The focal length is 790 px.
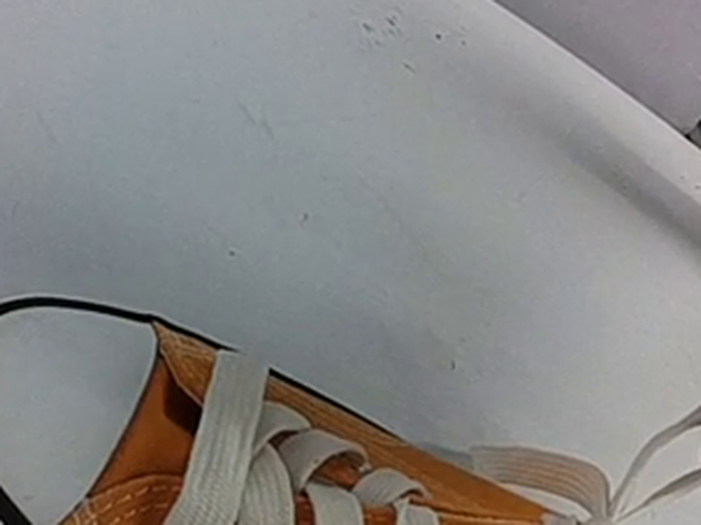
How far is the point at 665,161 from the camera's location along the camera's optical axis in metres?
0.53

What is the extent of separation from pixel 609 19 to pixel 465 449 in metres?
0.44

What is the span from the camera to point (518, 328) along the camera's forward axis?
324 mm

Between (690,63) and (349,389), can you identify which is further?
(690,63)

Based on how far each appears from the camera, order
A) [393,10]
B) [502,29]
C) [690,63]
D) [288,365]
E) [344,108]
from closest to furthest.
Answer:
[288,365] → [344,108] → [393,10] → [502,29] → [690,63]

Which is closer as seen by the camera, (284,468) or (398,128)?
(284,468)

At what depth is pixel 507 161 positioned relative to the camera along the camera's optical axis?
407 mm

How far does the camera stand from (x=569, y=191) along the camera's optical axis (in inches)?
16.68

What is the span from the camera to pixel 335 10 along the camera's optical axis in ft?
1.38

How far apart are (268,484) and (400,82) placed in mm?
286

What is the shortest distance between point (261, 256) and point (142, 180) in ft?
0.16

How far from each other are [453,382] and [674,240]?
9.62 inches

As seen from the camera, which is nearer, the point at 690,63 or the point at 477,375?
the point at 477,375

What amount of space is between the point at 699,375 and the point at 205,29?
0.30 metres

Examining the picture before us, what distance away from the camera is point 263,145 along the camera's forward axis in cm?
31.4

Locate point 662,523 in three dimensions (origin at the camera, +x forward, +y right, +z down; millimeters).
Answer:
(295, 129, 106)

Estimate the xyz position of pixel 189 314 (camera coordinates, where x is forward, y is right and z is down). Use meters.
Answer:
(0.243, -0.050, 0.016)

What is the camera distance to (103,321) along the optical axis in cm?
17.7

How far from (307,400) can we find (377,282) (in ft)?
0.35

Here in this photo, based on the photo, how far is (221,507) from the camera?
147 mm

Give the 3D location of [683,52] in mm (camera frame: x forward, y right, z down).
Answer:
(590, 272, -169)

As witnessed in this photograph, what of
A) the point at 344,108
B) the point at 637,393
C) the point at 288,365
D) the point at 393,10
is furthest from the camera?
the point at 393,10

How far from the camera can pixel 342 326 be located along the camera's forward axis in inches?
10.74
